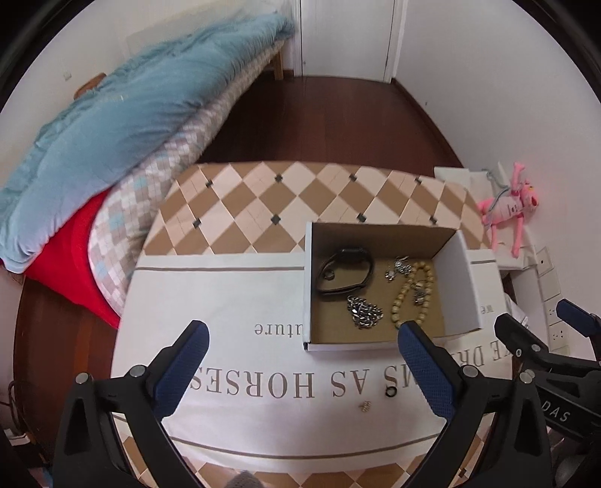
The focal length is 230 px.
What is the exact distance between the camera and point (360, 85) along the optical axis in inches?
62.76

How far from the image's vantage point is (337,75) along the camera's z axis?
1.679 m

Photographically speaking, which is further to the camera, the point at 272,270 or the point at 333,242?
the point at 272,270

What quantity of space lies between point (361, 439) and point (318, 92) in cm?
195.3

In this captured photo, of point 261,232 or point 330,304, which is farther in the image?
point 261,232

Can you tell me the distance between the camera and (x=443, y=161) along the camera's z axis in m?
1.083

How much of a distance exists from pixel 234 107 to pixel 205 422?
1.763 metres

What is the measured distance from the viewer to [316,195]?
1.114 ft

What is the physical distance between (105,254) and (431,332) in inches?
19.45

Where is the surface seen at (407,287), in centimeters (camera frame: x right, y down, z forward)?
(12.8, 3.9, 25.7)

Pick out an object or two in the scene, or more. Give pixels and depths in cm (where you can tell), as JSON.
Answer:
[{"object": "blue quilt", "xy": [124, 112]}, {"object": "checkered table", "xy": [262, 195], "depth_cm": 34.1}, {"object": "wooden bead bracelet", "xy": [409, 296]}, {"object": "black wristband", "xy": [347, 271], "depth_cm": 27.8}, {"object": "open cardboard box", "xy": [308, 285], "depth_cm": 19.7}, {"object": "small black ring", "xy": [391, 390]}]

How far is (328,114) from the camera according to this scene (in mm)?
1280

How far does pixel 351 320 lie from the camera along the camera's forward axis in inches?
9.81

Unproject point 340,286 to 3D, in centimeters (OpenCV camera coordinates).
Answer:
(4.6, 3.8, 26.9)

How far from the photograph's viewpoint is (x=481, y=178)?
0.678 metres

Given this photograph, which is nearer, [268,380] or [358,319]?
[268,380]

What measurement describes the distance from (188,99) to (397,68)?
2.112m

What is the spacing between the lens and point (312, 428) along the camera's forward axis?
0.193m
